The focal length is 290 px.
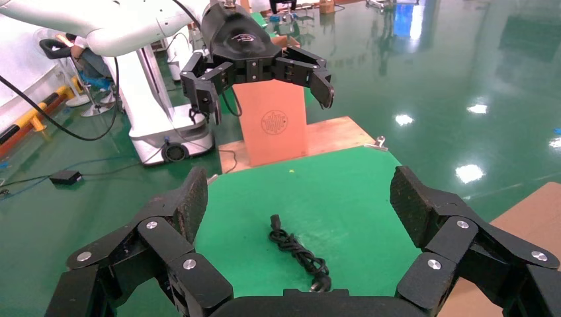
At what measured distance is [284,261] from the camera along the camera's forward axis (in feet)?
1.843

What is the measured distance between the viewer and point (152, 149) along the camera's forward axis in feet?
2.775
